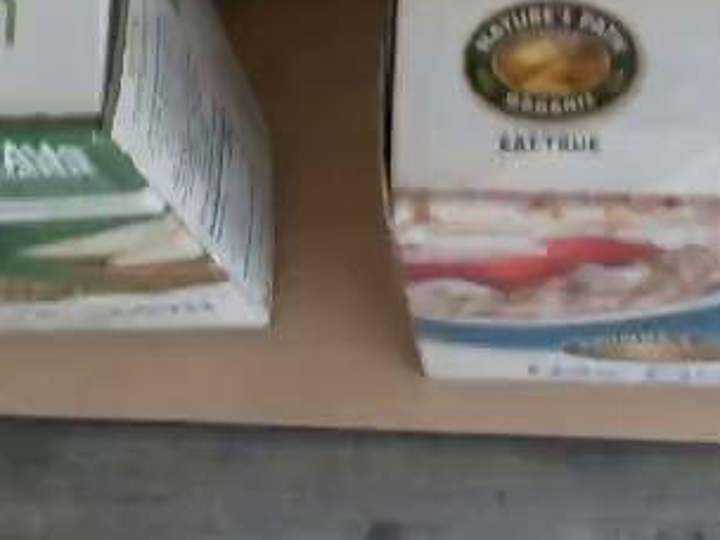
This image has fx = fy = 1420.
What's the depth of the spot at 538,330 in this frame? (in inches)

13.2 inches.

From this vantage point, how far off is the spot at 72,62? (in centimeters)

24.8 centimeters.

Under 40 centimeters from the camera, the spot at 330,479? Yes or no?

No.

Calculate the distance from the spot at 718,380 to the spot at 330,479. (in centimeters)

16.0 centimeters.

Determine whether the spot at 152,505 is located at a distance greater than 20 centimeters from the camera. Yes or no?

Yes.

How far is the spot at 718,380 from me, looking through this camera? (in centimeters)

40.8 centimeters.

